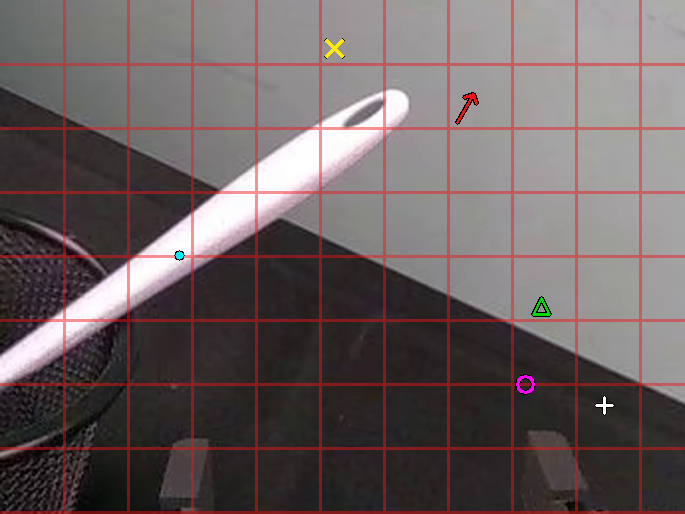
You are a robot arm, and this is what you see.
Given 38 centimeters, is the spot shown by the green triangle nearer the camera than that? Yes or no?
no
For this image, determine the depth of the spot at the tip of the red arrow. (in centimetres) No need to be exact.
about 70 centimeters
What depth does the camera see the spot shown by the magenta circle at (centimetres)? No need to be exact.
about 39 centimeters
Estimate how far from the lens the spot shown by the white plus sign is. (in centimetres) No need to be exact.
about 40 centimeters
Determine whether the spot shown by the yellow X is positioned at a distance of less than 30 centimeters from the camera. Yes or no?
no
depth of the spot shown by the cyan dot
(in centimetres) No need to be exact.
about 18 centimeters
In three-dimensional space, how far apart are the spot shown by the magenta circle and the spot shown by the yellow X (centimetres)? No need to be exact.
about 42 centimeters
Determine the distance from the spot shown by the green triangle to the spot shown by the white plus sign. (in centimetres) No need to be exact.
about 39 centimeters
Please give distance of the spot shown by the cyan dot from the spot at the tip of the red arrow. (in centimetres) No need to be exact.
about 56 centimeters
